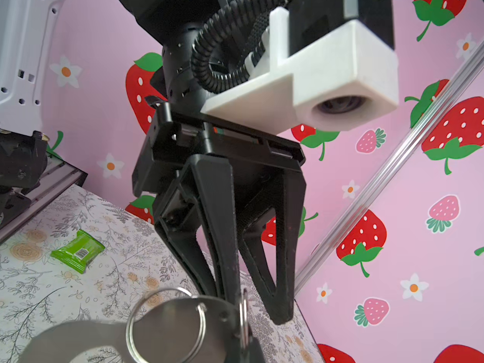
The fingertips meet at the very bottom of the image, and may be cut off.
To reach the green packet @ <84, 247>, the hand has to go left.
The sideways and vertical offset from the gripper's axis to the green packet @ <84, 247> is 27.3 cm to the left and 17.1 cm down.
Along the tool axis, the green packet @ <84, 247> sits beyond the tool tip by 30.9 cm.
